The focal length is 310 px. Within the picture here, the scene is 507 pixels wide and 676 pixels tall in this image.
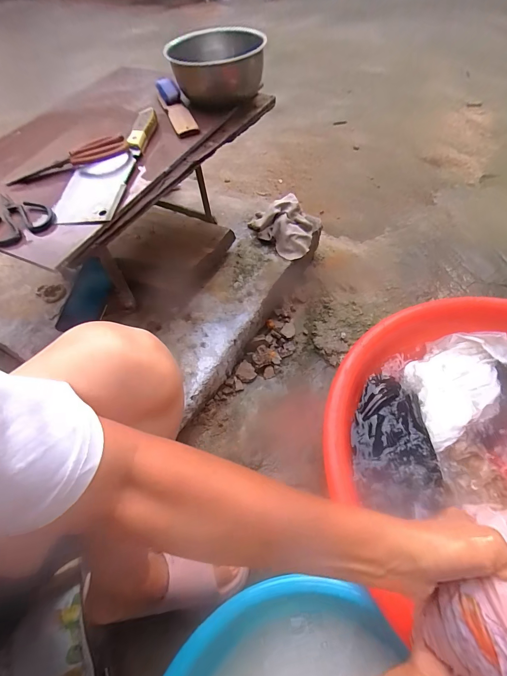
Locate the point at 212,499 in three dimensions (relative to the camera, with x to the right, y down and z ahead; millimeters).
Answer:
(-29, 114, 218)

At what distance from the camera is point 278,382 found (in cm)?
70.4

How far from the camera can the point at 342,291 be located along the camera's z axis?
87.1cm

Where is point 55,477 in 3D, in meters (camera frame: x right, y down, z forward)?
(-0.110, 0.078, 0.177)

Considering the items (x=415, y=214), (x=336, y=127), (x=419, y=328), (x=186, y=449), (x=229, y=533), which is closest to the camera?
(x=229, y=533)

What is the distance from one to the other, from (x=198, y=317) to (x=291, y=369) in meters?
0.244

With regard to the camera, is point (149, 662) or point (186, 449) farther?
point (149, 662)

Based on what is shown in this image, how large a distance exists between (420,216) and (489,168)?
466 millimetres

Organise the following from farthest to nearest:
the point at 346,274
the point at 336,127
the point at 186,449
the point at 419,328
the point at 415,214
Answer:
the point at 336,127, the point at 415,214, the point at 346,274, the point at 419,328, the point at 186,449

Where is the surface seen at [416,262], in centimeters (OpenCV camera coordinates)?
(51.0, -23.4, 94.7)

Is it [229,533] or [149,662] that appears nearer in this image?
[229,533]

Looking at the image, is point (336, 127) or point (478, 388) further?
point (336, 127)

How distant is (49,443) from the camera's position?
0.177 metres

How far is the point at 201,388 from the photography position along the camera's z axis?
593 mm

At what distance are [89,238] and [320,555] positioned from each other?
44.7 cm

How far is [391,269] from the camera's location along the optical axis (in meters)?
0.933

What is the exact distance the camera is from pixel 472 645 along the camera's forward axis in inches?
8.08

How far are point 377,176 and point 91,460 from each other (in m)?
1.441

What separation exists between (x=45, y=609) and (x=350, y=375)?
0.631m

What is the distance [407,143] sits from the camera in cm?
140.7

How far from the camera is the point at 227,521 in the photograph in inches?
8.51

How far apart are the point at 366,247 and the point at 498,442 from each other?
27.25 inches

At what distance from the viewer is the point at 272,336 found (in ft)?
2.469
